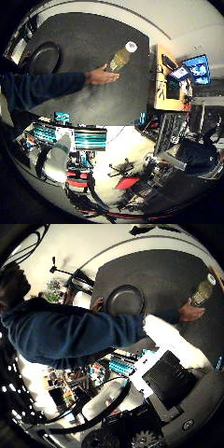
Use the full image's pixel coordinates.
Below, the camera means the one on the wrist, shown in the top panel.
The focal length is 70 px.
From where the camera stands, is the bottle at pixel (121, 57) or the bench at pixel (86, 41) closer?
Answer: The bottle
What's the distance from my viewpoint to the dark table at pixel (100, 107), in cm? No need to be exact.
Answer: 41 cm
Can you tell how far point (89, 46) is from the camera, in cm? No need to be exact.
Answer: 32 cm
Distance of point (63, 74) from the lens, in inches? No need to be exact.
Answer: 8 in
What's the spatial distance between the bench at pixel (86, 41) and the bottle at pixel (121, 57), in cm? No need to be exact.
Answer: 32 cm
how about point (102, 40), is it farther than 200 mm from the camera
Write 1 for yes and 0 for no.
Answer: 1
